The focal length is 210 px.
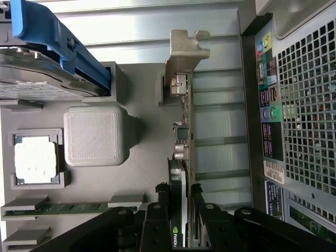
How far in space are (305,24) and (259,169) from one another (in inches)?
5.66

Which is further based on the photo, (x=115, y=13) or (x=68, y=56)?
(x=115, y=13)

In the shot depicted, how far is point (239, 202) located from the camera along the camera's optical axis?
0.243 m

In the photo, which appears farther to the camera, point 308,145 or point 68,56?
point 308,145

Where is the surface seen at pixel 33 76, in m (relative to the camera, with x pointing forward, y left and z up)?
(0.116, 0.076, 0.029)

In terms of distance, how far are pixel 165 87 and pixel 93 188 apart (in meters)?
0.139

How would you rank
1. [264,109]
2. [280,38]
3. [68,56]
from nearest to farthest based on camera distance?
[68,56], [280,38], [264,109]

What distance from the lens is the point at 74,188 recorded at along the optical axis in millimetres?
235

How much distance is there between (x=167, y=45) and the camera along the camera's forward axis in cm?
24.0

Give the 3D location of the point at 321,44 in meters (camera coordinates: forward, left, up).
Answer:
(0.135, -0.102, 0.056)

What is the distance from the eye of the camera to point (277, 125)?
0.641ft

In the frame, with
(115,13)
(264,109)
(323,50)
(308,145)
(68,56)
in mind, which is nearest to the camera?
(68,56)

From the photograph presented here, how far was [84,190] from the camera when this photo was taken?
0.235m

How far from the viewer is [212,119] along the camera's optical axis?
0.795ft

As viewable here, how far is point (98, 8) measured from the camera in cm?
23.8

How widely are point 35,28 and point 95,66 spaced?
7.5 centimetres

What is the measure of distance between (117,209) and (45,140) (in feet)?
0.522

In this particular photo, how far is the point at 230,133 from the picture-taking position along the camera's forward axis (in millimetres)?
242

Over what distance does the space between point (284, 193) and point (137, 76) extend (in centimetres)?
21.0

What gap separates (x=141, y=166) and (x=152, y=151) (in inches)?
0.84

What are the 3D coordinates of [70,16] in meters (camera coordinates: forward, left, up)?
(0.239, 0.113, 0.130)

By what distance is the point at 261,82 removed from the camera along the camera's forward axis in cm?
21.4
